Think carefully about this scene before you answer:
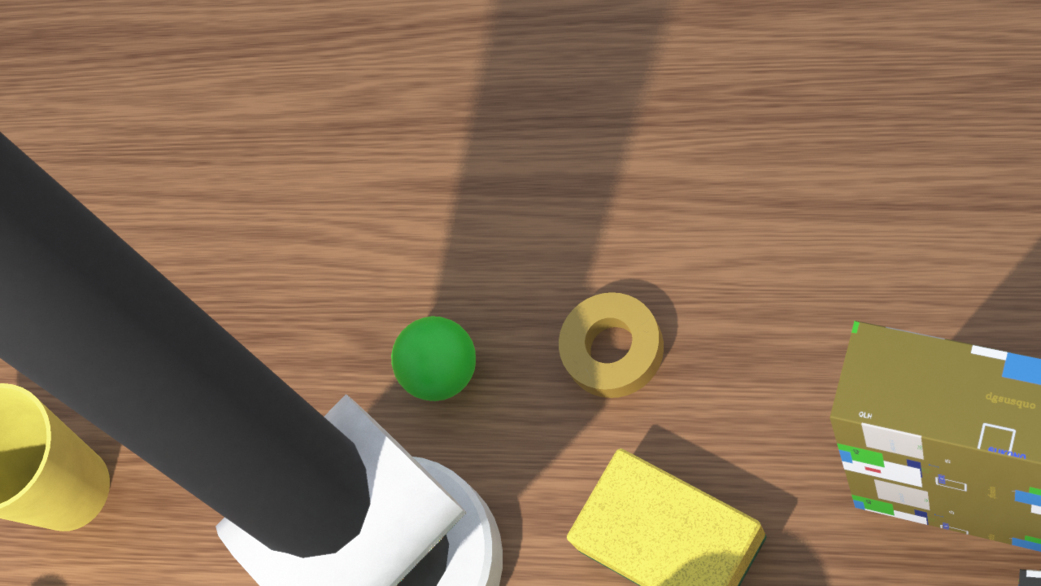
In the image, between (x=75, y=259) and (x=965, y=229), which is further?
(x=965, y=229)

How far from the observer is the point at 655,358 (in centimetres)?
114.0

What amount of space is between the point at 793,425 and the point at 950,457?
211mm

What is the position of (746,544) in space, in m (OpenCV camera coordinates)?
(0.139, 0.154, 1.063)

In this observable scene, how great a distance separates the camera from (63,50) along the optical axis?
1.369 meters

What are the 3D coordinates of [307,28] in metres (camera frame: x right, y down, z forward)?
(-0.162, -0.201, 1.319)

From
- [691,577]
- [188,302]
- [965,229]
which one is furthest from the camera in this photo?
[965,229]

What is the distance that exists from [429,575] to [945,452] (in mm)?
342

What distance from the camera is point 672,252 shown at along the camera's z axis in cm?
118.1

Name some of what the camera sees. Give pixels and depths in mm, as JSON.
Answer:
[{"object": "cup", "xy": [60, 474], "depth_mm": 1141}, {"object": "ball", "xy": [433, 358], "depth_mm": 1137}]

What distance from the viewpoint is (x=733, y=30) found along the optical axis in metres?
1.230

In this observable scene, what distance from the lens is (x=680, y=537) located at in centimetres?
107.4

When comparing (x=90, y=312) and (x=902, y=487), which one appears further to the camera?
(x=902, y=487)

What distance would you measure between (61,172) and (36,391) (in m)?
0.176

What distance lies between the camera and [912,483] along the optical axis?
988mm

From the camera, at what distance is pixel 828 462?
1.104 m

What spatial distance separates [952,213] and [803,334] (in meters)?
0.127

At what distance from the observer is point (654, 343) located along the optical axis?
3.742ft
